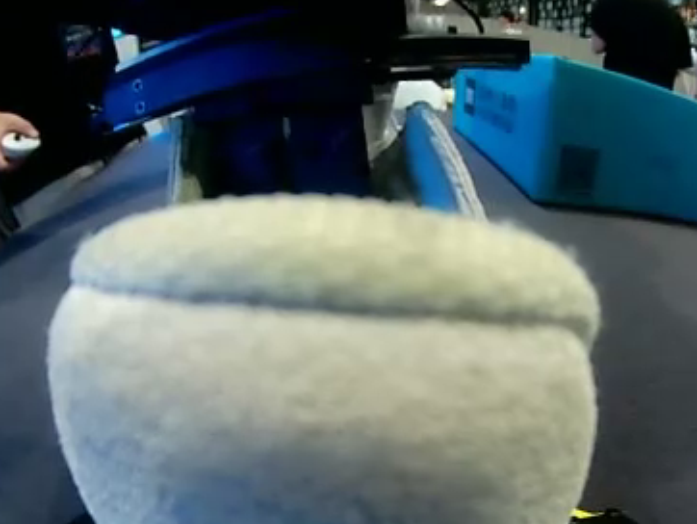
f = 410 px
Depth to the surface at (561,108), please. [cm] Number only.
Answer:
30.3
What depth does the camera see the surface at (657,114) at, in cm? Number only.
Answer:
29.1
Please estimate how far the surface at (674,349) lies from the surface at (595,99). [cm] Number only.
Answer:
23.0
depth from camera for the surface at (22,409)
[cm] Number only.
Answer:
15.9
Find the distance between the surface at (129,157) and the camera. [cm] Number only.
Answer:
70.1
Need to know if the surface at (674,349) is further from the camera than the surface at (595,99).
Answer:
no
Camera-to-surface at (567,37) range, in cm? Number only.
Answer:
505.4
